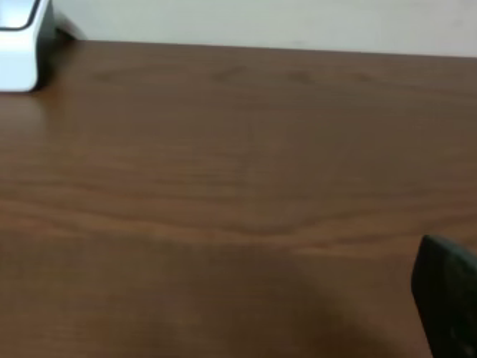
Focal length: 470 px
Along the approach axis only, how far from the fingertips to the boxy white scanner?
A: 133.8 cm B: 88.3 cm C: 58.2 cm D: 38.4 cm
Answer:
D
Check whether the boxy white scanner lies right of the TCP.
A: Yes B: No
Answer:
B
